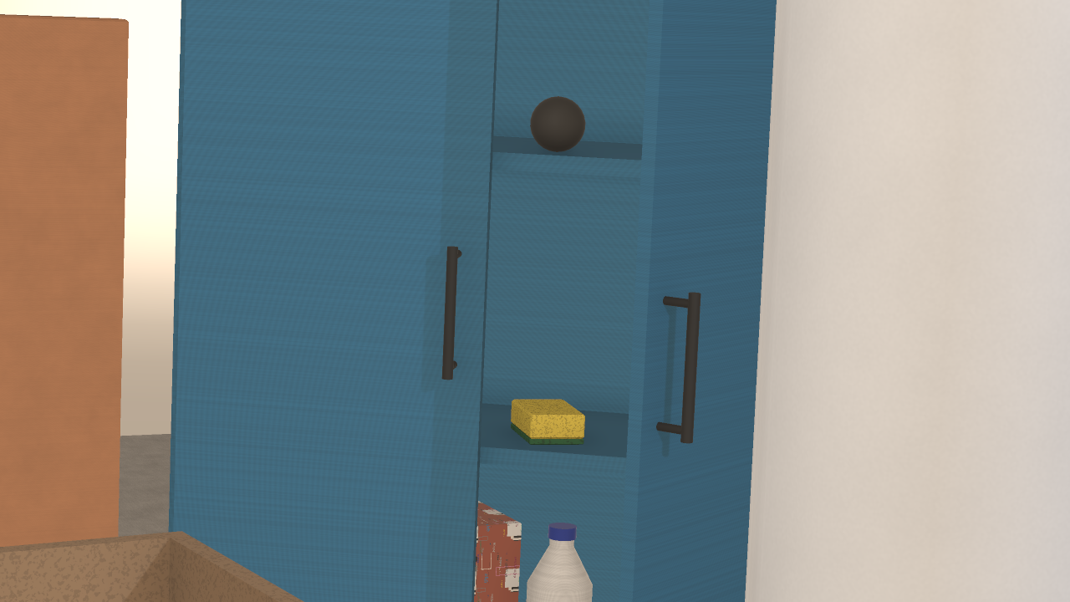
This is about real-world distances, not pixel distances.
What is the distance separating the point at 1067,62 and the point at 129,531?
4.295 m

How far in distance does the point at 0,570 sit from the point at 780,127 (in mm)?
612

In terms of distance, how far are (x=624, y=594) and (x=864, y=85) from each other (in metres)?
1.712

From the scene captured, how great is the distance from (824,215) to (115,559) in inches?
24.79

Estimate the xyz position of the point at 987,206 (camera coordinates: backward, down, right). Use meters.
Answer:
(-0.393, -0.016, 0.077)

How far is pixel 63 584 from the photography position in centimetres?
97.0

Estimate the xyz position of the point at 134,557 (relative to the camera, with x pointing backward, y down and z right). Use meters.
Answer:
(-0.985, 0.109, -0.170)

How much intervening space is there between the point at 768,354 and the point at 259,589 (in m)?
0.522

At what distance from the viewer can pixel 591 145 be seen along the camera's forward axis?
250.6 cm

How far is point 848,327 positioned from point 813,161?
3.0 centimetres

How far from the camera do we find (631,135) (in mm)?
2573

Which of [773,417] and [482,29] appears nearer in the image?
[773,417]

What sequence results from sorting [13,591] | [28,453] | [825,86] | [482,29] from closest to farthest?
[825,86] → [13,591] → [482,29] → [28,453]

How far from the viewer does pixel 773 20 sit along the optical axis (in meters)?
2.170

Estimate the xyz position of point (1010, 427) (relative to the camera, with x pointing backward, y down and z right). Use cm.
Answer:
(-39.8, 2.2, 8.1)

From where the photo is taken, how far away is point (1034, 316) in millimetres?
397

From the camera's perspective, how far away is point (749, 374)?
86.97 inches

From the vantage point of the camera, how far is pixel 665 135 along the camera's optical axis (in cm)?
203.6

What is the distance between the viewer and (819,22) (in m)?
0.406

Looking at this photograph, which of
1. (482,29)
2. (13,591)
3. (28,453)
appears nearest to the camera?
(13,591)

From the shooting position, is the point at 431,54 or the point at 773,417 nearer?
the point at 773,417

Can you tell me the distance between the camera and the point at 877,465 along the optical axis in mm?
404

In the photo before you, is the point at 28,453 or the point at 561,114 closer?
the point at 561,114
